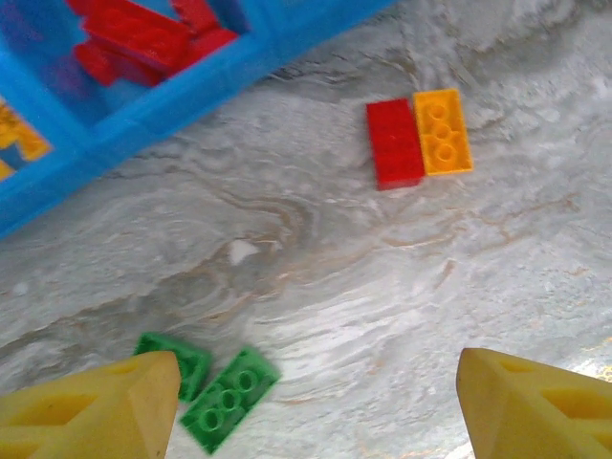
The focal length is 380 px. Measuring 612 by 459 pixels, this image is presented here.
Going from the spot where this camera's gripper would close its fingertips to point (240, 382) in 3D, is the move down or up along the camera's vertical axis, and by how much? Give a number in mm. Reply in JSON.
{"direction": "down", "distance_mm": 65}

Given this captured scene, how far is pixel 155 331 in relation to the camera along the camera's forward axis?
0.907 feet

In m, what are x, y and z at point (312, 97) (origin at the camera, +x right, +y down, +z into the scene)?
(0.001, -0.109, 0.306)

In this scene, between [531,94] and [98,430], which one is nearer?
[98,430]

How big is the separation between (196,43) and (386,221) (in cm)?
19.8

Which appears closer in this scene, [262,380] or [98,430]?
[98,430]

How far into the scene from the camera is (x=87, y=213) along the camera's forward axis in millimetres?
302

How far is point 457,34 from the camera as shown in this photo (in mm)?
306

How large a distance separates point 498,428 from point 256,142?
266 mm

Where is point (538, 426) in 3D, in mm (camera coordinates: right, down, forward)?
(37, 32, 60)

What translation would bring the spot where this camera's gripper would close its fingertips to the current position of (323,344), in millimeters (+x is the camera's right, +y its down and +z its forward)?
(8, 45, 170)

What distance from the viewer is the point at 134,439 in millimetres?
73

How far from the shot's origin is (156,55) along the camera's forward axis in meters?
0.263

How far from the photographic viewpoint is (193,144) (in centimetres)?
30.7

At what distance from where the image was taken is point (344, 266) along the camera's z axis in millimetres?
274

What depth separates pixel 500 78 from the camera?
0.965ft

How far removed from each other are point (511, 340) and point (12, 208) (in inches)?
14.10

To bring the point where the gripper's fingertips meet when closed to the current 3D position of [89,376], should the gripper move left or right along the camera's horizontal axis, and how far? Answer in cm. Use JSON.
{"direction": "left", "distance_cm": 4.7}

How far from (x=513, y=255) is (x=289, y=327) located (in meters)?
0.167

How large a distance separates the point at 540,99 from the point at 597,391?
285mm

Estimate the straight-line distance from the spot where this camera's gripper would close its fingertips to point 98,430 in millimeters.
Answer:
48

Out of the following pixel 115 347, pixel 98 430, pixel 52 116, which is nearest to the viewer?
pixel 98 430

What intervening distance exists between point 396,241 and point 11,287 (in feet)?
0.993

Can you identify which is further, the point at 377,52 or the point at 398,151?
the point at 377,52

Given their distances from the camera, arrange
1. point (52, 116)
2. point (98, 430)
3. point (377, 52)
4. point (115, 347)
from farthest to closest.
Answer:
point (377, 52) > point (115, 347) > point (52, 116) > point (98, 430)

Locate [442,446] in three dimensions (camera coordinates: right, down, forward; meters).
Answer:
(0.086, 0.141, 0.242)

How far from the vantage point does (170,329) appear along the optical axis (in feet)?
0.904
